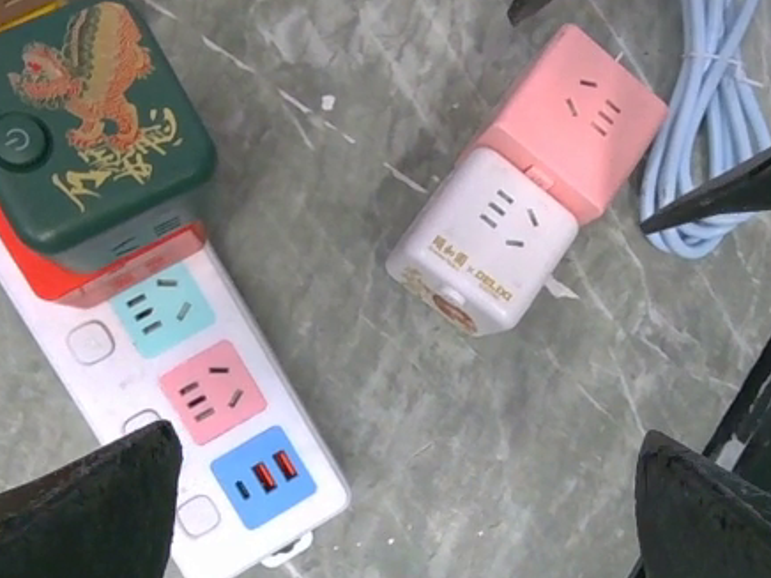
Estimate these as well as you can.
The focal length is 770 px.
Work out how far left or right the white socket strip located at [110, 379] is from the claw. Answer in millimeters.
Answer:
129 to the left
Is the green cube beyond where the jaws end up after a 200 millimetres advance along their pointing direction? Return a boolean.
Answer:
False
Estimate the distance between the fingertips and the pink adapter. Answer in millimeters.
Answer:
206
Depth of the white socket strip located at [110, 379] from the viewer, in millimeters?
Answer:
311
What lateral offset separates the green cube from the gripper's fingertips, in millimeters?
Answer:
92 to the left
